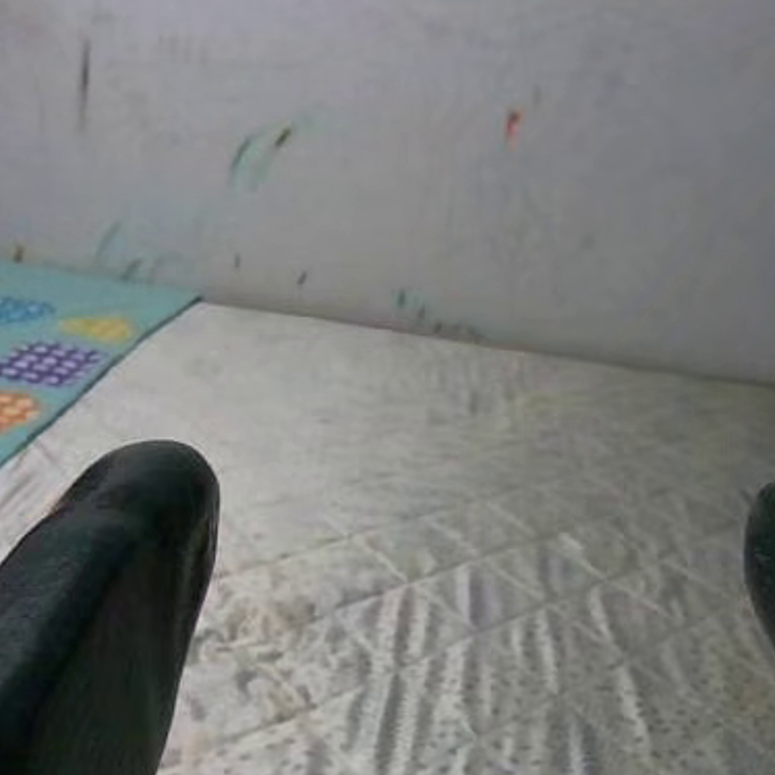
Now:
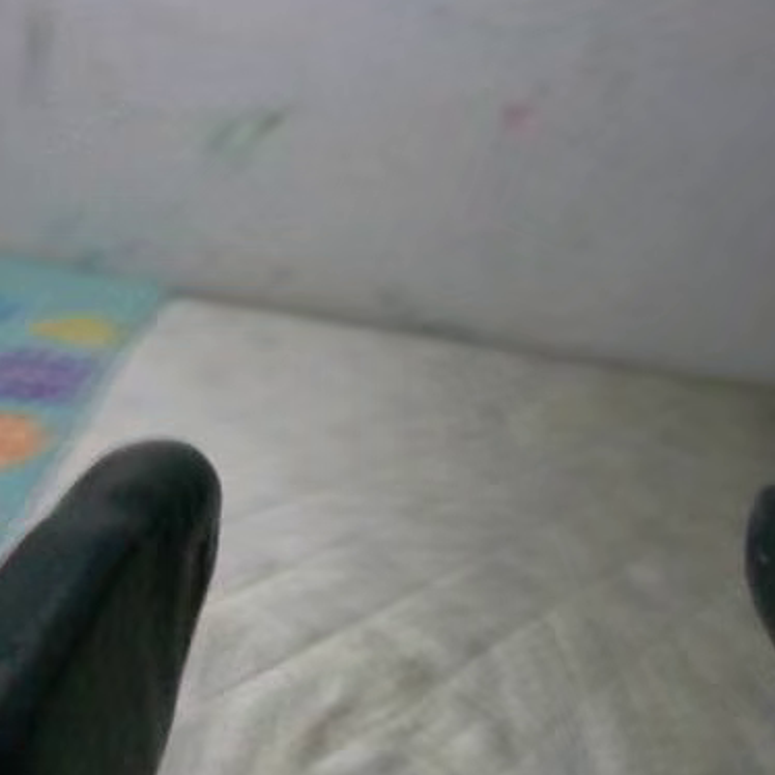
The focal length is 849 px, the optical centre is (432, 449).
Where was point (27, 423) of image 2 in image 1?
[27, 400]
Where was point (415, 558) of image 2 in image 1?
[340, 520]
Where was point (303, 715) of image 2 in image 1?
hidden
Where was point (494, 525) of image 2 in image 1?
[431, 497]
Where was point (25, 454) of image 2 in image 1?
[16, 424]
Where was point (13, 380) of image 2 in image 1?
[27, 365]
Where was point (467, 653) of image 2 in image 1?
[356, 600]
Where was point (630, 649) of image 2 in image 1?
[525, 608]
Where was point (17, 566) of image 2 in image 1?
on the gripper
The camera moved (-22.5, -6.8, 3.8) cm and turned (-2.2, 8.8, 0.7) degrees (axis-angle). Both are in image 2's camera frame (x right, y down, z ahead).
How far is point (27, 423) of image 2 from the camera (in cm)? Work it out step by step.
In image 1: (27, 400)
Lens distortion: small
Without the rotation = (27, 400) rotated by (2.2, -8.8, -0.7) degrees = (-150, 367)
Parallax in x = -150 - 27 = -177 px
Pixels from centre = -150 - 432 = -582 px
Depth = (focal length × move right - pixels from centre × move ahead) / parallax = (849 × (-22.5) - (-582) × 3.8) / (-177) = (-19102.5 - (-2211.6)) / (-177) = -16890.9 / (-177) = 95.4 cm
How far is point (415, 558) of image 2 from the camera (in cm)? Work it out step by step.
In image 1: (340, 520)
Lens distortion: small
Without the rotation = (340, 520) rotated by (2.2, -8.8, -0.7) degrees = (206, 491)
Parallax in x = 206 - 415 = -209 px
Pixels from centre = 206 - 432 = -226 px
Depth = (focal length × move right - pixels from centre × move ahead) / parallax = (849 × (-22.5) - (-226) × 3.8) / (-209) = (-19102.5 - (-858.8)) / (-209) = -18243.7 / (-209) = 87.3 cm
